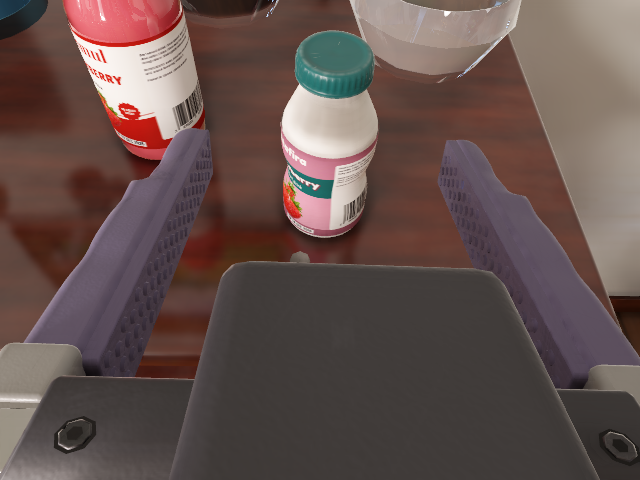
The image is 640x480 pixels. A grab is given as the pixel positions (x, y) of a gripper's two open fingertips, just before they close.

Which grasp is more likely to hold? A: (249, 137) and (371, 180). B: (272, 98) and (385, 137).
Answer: B

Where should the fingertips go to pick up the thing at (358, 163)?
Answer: [[264, 113], [399, 124]]

